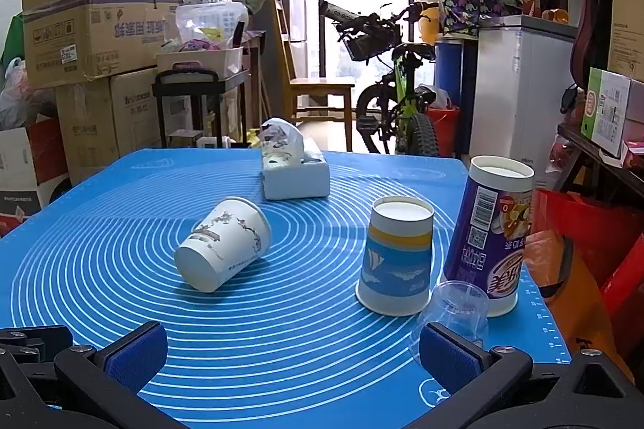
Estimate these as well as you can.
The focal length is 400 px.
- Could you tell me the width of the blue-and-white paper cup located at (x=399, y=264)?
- 53 mm
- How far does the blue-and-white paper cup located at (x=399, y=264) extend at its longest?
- 95 mm
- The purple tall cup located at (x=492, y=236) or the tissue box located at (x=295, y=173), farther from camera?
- the tissue box
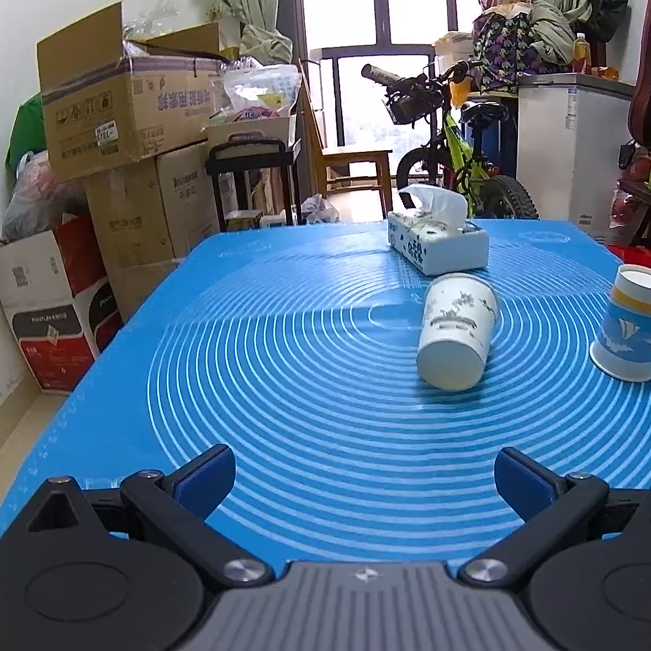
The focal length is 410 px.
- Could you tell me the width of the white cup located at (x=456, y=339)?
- 50 mm
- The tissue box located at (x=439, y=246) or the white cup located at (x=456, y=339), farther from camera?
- the tissue box
